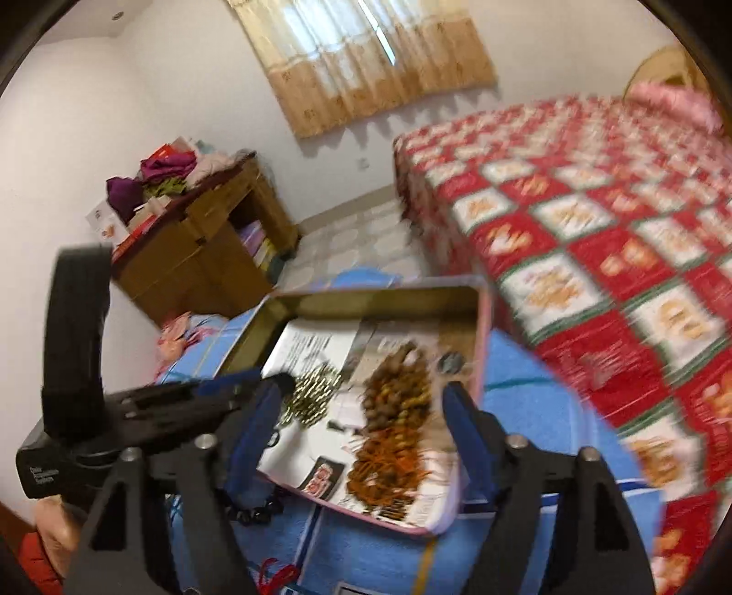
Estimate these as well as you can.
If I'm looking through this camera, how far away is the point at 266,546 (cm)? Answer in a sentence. Seen from the camera, the point at 266,546 lies at a depth of 14 cm.
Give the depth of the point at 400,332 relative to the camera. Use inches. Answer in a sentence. The range from the camera to the point at 400,332 is 9 in.
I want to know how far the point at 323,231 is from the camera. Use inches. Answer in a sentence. From the lens, the point at 323,231 is about 80 in away.
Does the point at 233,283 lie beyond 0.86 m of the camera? yep
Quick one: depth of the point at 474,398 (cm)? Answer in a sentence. The camera sees the point at 474,398 at a depth of 12 cm.
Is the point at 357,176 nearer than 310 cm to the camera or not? yep
